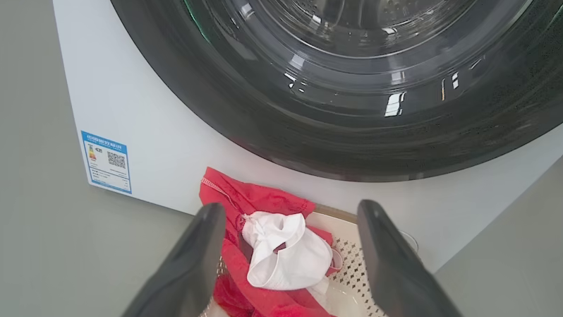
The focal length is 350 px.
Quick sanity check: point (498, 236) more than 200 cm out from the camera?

no

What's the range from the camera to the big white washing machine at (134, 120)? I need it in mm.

About 452 mm from the camera.

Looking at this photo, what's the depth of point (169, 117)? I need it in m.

Estimated at 0.44 m.

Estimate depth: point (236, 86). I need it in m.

0.41 m, roughly.

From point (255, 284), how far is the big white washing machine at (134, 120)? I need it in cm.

About 27 cm apart.

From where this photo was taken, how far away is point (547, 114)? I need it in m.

Roughly 0.33 m from the viewpoint.

